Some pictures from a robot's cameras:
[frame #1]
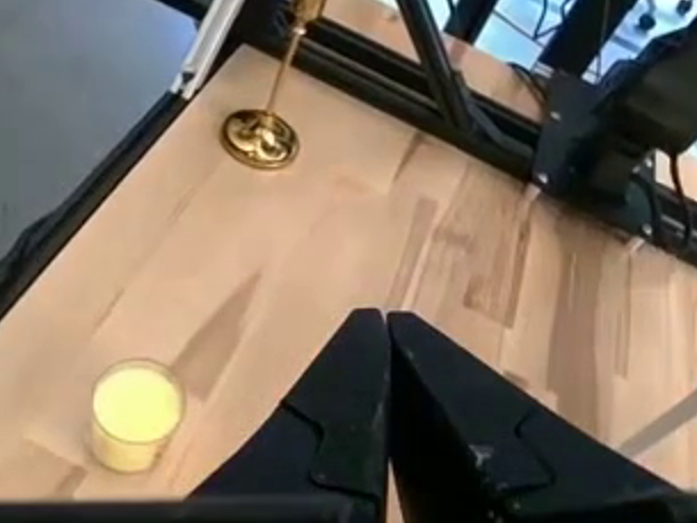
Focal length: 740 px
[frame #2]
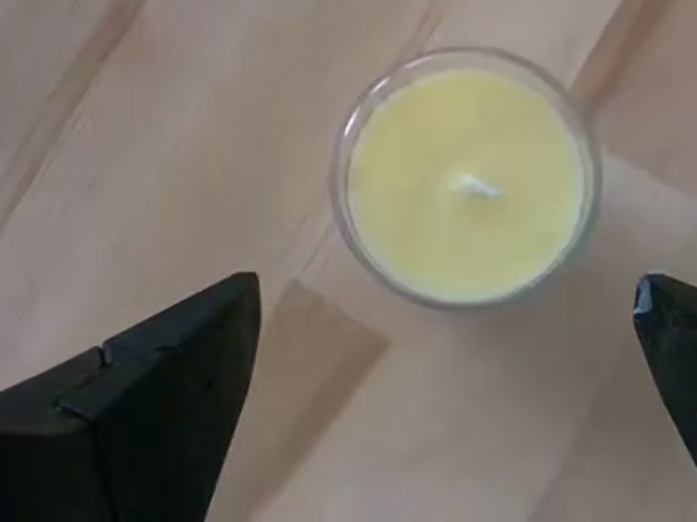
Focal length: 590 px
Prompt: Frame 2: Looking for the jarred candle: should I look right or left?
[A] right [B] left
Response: A

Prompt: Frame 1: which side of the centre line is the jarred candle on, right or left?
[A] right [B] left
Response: B

